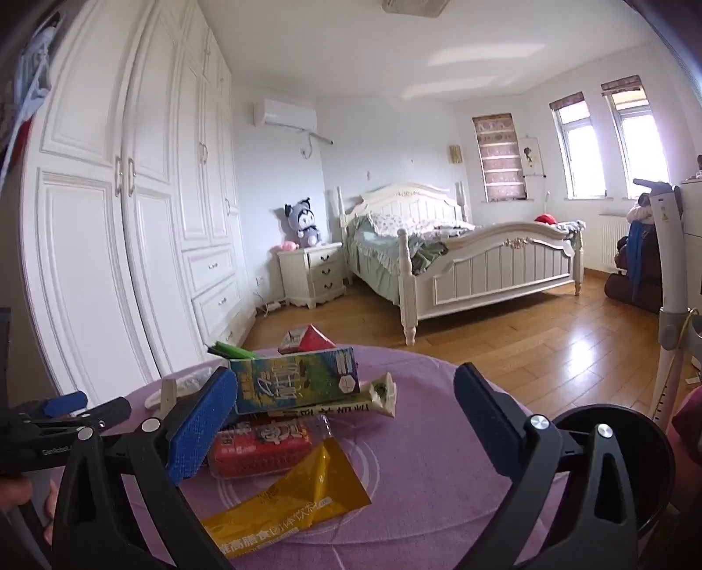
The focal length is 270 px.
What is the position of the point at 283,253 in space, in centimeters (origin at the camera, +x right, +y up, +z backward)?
(-64.2, 41.7, -280.7)

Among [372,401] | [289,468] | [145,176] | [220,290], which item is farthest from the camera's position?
[220,290]

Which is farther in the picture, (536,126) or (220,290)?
(536,126)

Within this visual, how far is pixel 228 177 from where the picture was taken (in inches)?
80.30

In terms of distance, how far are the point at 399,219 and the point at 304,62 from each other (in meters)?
2.307

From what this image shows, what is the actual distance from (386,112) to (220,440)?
163.65 inches

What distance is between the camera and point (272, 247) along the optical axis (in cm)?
282.1

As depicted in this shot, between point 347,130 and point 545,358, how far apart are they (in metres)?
3.505

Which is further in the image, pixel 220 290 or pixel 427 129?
pixel 427 129

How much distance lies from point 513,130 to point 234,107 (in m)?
3.787

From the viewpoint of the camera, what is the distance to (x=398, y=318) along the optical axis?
2102 mm

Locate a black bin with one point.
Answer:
(614, 465)

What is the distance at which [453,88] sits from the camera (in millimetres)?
2798

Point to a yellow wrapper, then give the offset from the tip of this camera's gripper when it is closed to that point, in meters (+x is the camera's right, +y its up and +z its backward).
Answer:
(290, 496), offset (-0.042, -0.119, -0.031)

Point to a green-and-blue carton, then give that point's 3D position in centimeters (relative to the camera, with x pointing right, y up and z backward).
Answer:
(296, 379), at (-4.5, -8.3, -24.7)

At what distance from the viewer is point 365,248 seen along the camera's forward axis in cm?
254.4

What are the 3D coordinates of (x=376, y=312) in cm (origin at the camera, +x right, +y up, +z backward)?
(27.8, -16.9, -233.5)

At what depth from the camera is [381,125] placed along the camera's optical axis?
328.1cm

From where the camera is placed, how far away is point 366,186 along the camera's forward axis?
136.28 inches

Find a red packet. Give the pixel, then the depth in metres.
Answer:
(263, 447), 0.205 metres

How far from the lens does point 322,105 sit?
3105 millimetres
